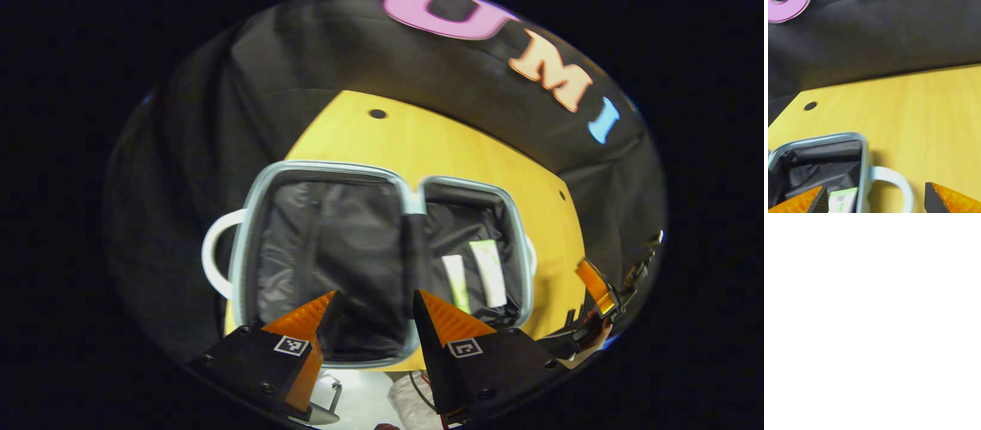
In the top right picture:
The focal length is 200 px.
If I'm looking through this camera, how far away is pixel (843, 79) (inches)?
About 28.1 inches
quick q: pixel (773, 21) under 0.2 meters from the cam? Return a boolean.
False
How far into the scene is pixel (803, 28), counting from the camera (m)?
About 0.592 meters
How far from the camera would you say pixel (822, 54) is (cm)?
About 65.2 centimeters
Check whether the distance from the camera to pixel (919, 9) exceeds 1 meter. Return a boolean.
False
